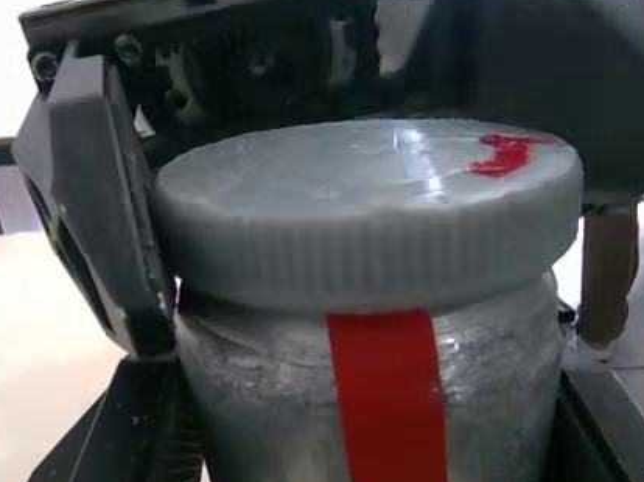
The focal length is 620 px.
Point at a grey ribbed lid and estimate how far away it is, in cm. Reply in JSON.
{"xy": [386, 213], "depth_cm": 5.6}
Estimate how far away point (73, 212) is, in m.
0.07
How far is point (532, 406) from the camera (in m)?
0.07
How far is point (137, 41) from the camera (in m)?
0.10
